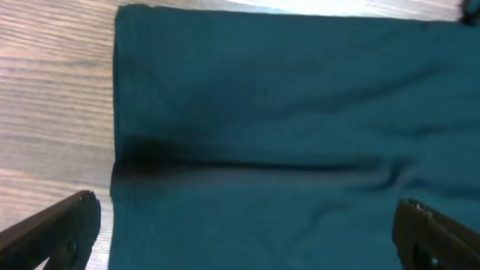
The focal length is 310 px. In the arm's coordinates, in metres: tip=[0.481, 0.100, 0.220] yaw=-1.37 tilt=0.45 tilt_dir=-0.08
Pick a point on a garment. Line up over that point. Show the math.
Garment: at (301, 118)
Going straight down, the gripper lands at: (218, 125)
Gap right in the picture ~ 0.088 m
Gap up in the picture ~ 0.007 m
Picture right, in the arm's axes = (cos(yaw), sin(yaw)) = (cos(-1.37), sin(-1.37)) = (0.199, -0.980)
Picture up, in the arm's axes = (-sin(yaw), cos(yaw)) = (0.980, 0.199)
Move = gap right * picture right + gap up * picture up = 0.088 * (0.199, -0.980) + 0.007 * (0.980, 0.199) = (0.024, -0.085) m
Target = tip + move = (0.481, 0.100) + (0.024, -0.085) = (0.505, 0.015) m
Distance to move = sqrt(0.024**2 + (-0.085)**2) = 0.088 m
Already lined up (within 0.02 m)? 0.088 >= 0.02, so no
